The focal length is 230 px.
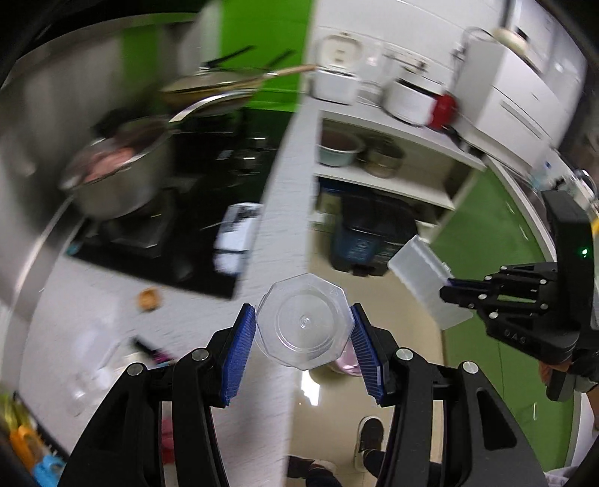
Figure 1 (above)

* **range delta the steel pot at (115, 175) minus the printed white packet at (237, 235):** -15 cm
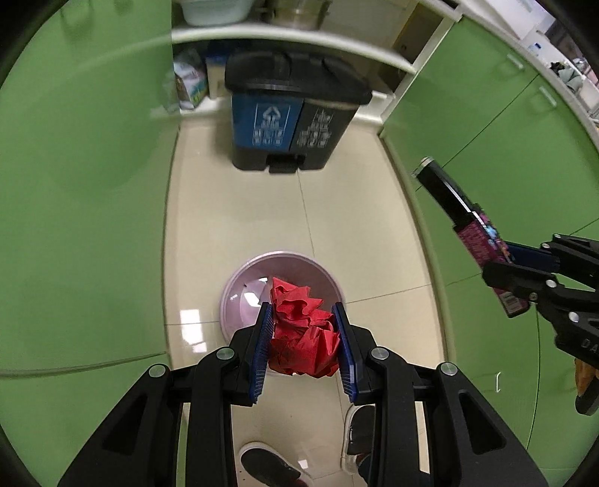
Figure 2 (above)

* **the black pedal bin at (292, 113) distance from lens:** 54 cm
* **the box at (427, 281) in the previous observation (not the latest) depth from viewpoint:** 24 cm
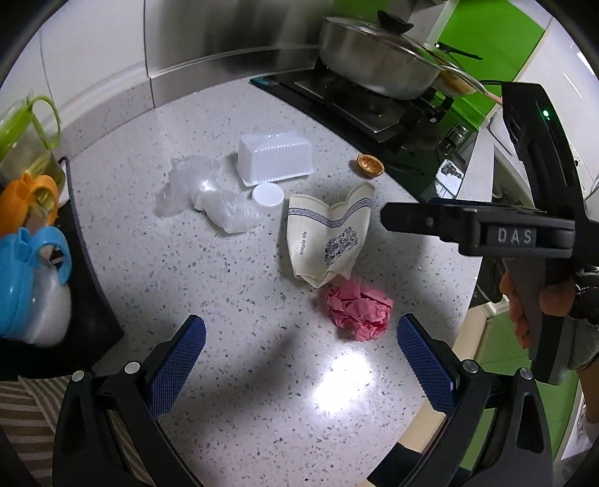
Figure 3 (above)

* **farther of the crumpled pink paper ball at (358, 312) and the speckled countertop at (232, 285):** the speckled countertop
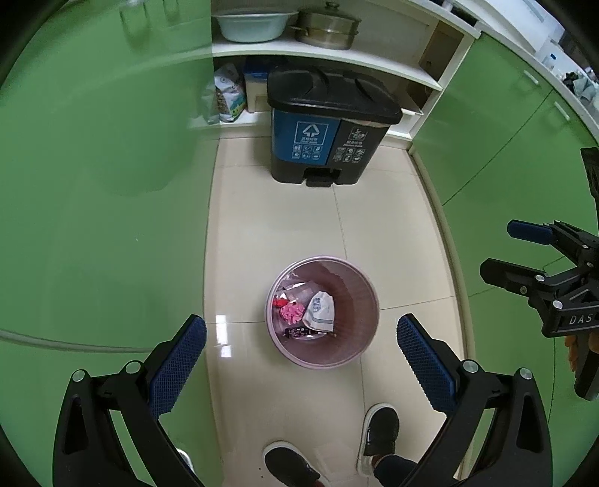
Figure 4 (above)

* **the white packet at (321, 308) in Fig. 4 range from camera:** 54 cm
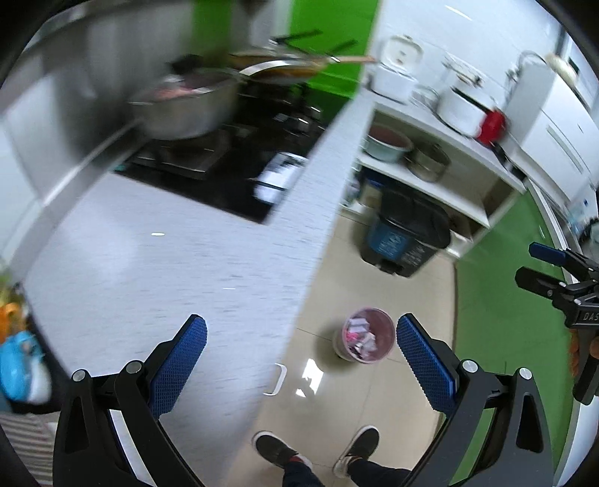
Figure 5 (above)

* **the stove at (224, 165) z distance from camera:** 40 cm
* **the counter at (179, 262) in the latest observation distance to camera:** 29 cm
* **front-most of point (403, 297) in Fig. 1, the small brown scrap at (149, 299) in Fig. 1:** the small brown scrap at (149, 299) in Fig. 1
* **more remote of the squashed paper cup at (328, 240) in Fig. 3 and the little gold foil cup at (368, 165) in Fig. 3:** the little gold foil cup
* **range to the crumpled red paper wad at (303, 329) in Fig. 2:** 11 cm
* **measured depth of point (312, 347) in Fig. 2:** 10 cm
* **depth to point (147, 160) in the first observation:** 25 cm
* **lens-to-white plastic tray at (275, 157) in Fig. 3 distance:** 21 cm
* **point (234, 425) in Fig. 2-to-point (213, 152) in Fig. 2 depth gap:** 27 cm
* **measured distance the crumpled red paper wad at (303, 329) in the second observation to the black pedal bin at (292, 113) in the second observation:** 60 cm
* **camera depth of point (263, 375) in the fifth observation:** 23 cm
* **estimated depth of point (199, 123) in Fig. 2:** 78 cm
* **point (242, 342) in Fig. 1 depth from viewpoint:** 9 cm
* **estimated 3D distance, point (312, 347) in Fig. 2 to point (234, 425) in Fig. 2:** 64 cm
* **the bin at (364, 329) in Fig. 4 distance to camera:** 43 cm
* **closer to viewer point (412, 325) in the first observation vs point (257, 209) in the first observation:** point (257, 209) in the first observation
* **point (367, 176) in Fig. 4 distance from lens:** 93 cm
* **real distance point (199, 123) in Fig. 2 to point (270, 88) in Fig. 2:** 52 cm
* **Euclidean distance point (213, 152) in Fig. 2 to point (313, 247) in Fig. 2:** 52 cm
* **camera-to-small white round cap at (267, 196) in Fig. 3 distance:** 22 cm
